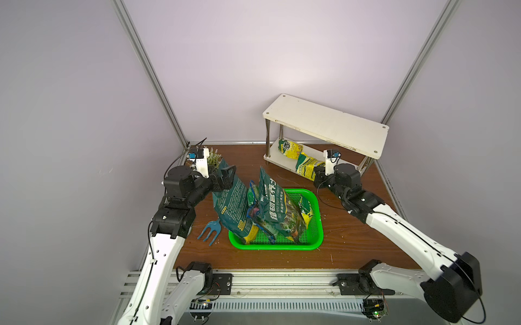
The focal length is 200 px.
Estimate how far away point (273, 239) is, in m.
0.83
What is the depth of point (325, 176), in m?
0.69
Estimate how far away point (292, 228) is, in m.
0.75
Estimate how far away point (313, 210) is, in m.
0.86
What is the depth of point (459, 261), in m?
0.41
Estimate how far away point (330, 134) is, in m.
0.79
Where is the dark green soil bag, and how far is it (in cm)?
(232, 204), 72.6 cm
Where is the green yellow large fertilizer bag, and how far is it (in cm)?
(276, 206), 72.6 cm
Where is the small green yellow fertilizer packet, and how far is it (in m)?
(305, 207), 0.849 m
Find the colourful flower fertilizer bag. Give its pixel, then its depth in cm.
(253, 197), 78.2 cm
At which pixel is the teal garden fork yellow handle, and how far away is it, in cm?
(212, 225), 89.0 cm
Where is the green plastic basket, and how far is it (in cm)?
(260, 240), 85.4 cm
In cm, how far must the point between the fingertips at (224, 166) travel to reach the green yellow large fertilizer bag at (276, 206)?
24.0
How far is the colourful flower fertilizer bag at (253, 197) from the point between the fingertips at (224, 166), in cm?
18.3
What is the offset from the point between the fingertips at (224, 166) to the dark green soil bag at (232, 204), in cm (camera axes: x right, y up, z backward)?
2.0, -14.2, -3.7
